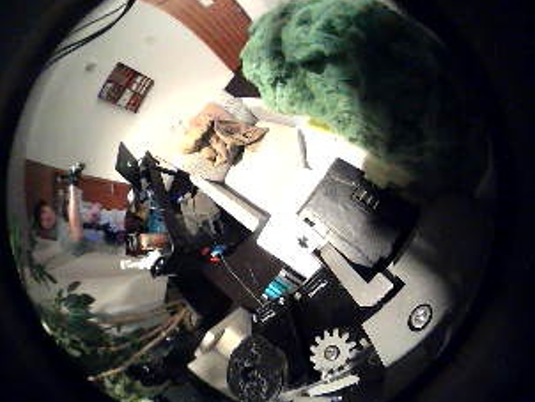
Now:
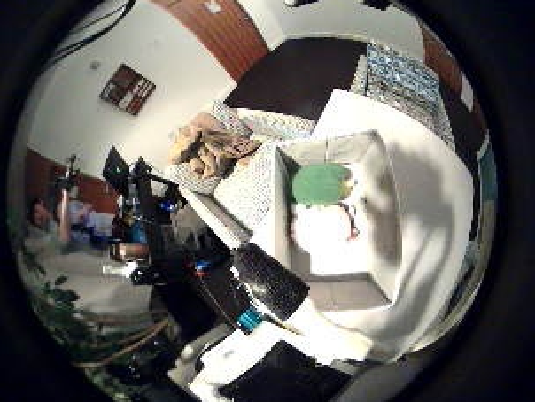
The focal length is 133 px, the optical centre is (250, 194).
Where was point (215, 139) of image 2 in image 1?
[224, 127]
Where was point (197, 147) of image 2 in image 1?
[208, 136]
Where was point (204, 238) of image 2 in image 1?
[218, 224]
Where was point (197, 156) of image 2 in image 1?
[208, 145]
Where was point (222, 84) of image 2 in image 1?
[221, 75]
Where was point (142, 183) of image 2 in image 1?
[153, 175]
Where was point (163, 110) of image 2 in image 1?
[163, 105]
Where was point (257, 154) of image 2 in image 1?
[265, 141]
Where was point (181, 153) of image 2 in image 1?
[195, 142]
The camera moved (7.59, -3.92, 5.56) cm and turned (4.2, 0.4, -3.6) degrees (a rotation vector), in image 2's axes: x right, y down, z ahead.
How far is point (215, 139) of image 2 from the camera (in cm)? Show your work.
Match in image 1: (224, 127)
Lens distortion: too large to triangulate
Depth ≈ 77.8 cm
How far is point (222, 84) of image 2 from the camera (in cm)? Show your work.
Match in image 1: (221, 75)
Lens distortion: too large to triangulate
Depth ≈ 194.9 cm
